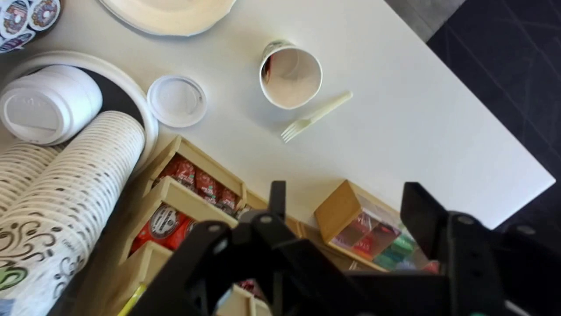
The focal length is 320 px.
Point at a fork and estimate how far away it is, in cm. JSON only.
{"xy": [316, 116], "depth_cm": 58.7}
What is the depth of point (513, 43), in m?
1.469
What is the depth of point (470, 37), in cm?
143.1
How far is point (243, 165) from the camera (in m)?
0.635
